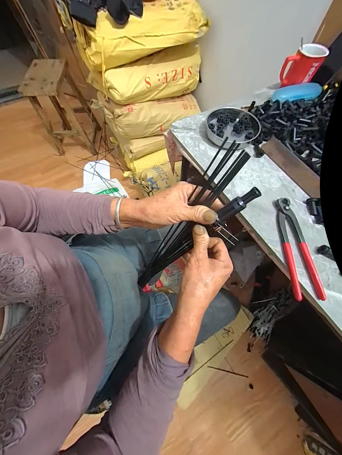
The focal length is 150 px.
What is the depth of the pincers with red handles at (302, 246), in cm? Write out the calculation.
Edges: (282, 197), (319, 299)
True size ≈ 21.4 cm
Apparent size = sqrt((319 - 282)^2 + (299 - 197)^2) = 109 px
Distance = focal length * true size / apparent size = 150 * 21.4 / 109 = 29.4 cm
